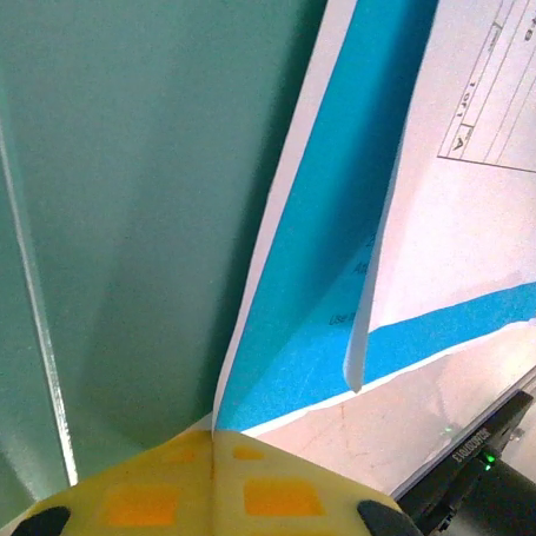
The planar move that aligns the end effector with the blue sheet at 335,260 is 0.025 meters right and 0.035 meters up.
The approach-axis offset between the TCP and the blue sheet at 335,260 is 0.018 meters.
